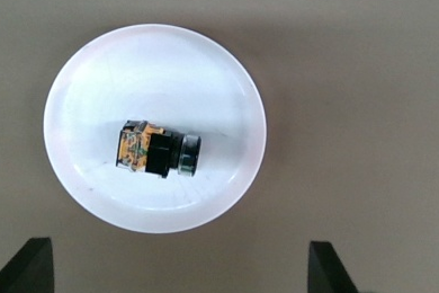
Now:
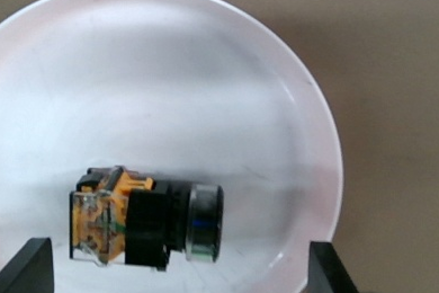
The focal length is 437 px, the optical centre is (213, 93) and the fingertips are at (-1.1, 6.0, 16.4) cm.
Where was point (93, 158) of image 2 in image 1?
[131, 114]
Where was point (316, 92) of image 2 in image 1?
[254, 91]
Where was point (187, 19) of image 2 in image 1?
[190, 45]
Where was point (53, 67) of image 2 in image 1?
[114, 63]
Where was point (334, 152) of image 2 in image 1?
[262, 124]
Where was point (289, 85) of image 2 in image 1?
[242, 85]
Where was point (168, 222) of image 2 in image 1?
[170, 152]
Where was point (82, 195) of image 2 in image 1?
[126, 132]
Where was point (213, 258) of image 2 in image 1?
[192, 174]
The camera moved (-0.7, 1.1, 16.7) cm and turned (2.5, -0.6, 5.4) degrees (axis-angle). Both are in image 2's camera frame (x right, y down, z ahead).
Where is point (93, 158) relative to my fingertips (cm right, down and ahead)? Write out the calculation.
Same point in image 1: (131, 114)
Lens distortion: small
Corrected for the turn = (131, 114) rotated by (-2.5, 0.6, -5.4) degrees = (139, 141)
Shift in x = 139 - 93 = 46 px
Pixels from centre = 139 - 213 = -74 px
Depth = (focal length * move right - pixels from centre * move ahead) / shift = (437 * (-0.7) - (-74) * 16.7) / 46 = (-305.9 - (-1235.8)) / 46 = 929.9 / 46 = 20.2 cm
Right of the camera = (x - centre x) * depth / focal length = (93 - 213) * 20.2 / 437 = -5.5 cm
Down from the camera = (y - centre y) * depth / focal length = (158 - 93) * 20.2 / 437 = 3.0 cm
From the fingertips = (right, down, depth) - fingertips = (-5.5, 3.0, 20.2) - (-1.1, 6.0, 16.4) = (-4.4, -3.0, 3.8) cm
Between the fingers? no
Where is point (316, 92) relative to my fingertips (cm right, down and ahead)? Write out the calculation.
Same point in image 1: (254, 91)
Lens distortion: small
Corrected for the turn = (254, 91) rotated by (-2.5, 0.6, -5.4) degrees = (259, 106)
Shift in x = 259 - 316 = -57 px
Pixels from centre = 259 - 213 = 46 px
Depth = (focal length * move right - pixels from centre * move ahead) / shift = (437 * (-0.7) - 46 * 16.7) / (-57) = (-305.9 - 768.2) / (-57) = -1074.1 / (-57) = 18.8 cm
Right of the camera = (x - centre x) * depth / focal length = (316 - 213) * 18.8 / 437 = 4.4 cm
Down from the camera = (y - centre y) * depth / focal length = (92 - 93) * 18.8 / 437 = 0.0 cm
From the fingertips = (right, down, depth) - fingertips = (4.4, 0.0, 18.8) - (-1.1, 6.0, 16.4) = (5.5, -6.0, 2.4) cm
Between the fingers? no
